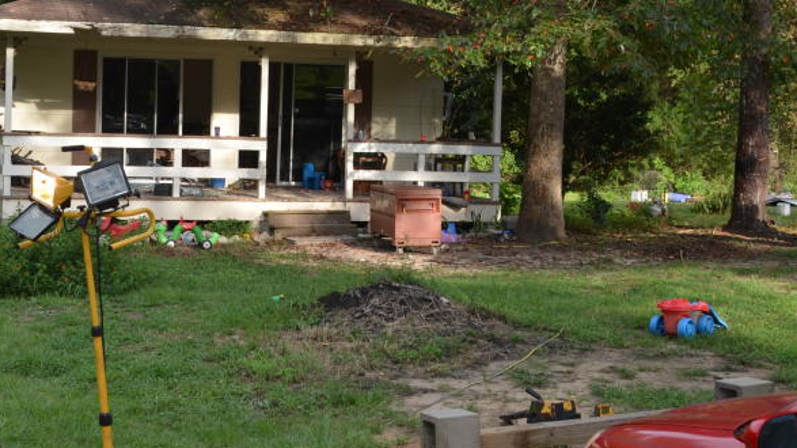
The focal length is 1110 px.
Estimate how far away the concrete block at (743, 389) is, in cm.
501.2
